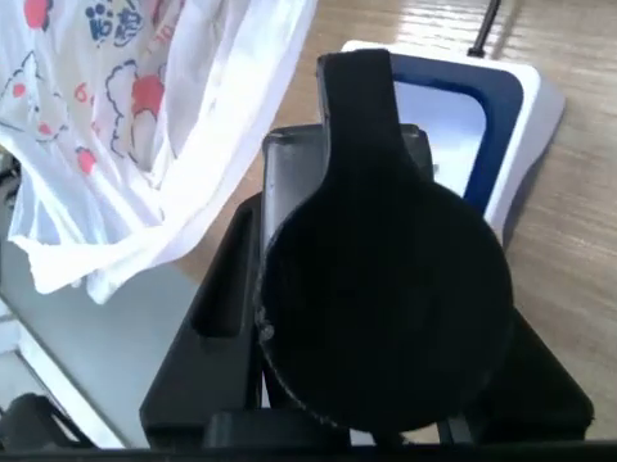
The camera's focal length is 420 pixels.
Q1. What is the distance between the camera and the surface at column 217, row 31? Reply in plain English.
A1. The surface at column 217, row 31 has a depth from the camera of 334 mm.

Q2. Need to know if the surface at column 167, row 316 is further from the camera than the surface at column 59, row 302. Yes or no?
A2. No.

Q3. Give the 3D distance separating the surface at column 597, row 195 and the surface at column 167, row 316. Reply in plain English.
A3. The surface at column 597, row 195 and the surface at column 167, row 316 are 1619 mm apart.

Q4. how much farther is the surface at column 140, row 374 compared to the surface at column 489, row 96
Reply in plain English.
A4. The distance from the camera to the surface at column 140, row 374 exceeds that to the surface at column 489, row 96 by 1594 mm.

